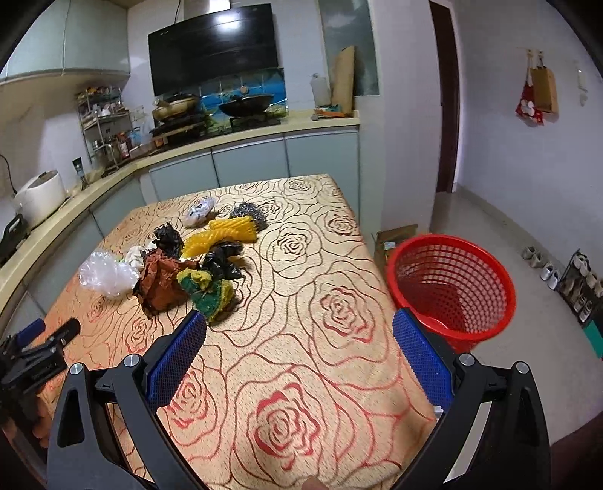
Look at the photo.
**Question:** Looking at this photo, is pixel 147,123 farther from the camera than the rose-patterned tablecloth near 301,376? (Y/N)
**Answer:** Y

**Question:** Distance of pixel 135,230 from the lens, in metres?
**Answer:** I'd estimate 0.497 m.

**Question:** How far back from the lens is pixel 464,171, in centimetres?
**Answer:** I'd say 184.1 cm.

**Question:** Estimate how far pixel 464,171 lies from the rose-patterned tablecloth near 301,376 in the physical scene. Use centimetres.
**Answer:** It comes to 252.4 cm.

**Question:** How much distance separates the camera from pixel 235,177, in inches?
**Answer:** Estimated at 43.6 in.

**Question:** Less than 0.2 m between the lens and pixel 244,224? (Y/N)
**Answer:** N

